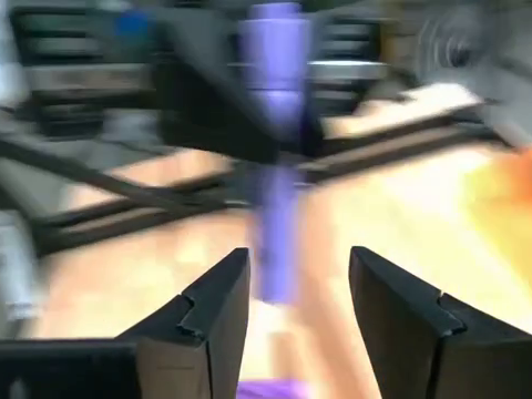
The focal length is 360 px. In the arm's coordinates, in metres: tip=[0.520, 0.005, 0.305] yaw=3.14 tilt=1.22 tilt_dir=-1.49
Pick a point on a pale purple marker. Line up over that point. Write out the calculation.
Pale purple marker: pixel (276, 32)
Where the gripper would land: below the picture
Error right in the picture ≈ 0.003 m
Error up in the picture ≈ 0.065 m
Picture right, in the arm's axes = (cos(yaw), sin(yaw)) = (cos(3.14), sin(3.14)) = (-1.000, 0.002)
Picture up, in the arm's axes = (-sin(yaw), cos(yaw)) = (-0.002, -1.000)
Move = error right * picture right + error up * picture up = 0.003 * (-1.000, 0.002) + 0.065 * (-0.002, -1.000) = (-0.003, -0.065) m
New position = tip + move = (0.520, 0.005) + (-0.003, -0.065) = (0.517, -0.060) m
Length of the move = sqrt((-0.003)^2 + (-0.065)^2) = 0.065 m
Lined up already (within 0.02 m)? 0.065 >= 0.02, so no
